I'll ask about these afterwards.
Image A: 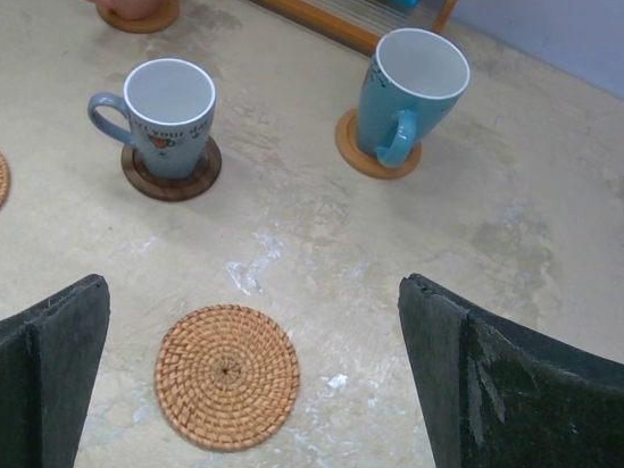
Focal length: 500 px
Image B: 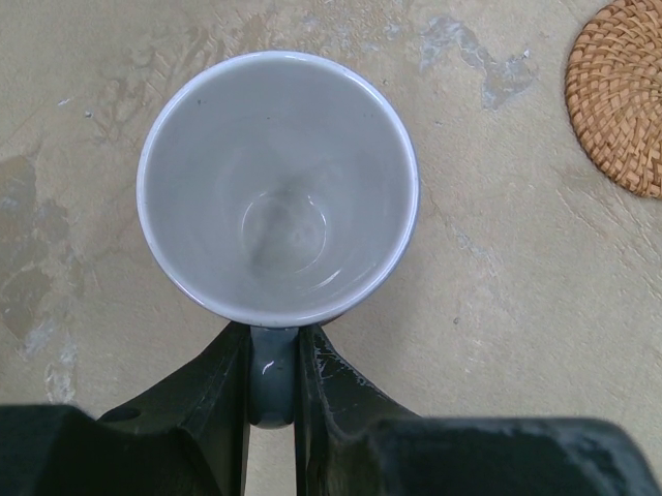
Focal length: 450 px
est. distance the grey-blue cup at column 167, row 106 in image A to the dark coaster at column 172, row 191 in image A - 3 in
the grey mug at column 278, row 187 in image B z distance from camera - 6 in
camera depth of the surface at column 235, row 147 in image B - 5 in
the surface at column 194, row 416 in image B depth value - 3 in
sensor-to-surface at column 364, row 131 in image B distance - 5 in
